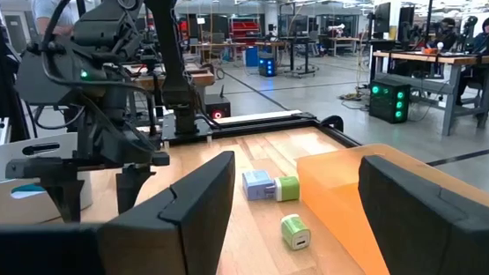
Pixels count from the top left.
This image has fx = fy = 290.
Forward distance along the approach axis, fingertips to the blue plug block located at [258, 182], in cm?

31.6

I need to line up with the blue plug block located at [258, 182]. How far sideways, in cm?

left: 3.4

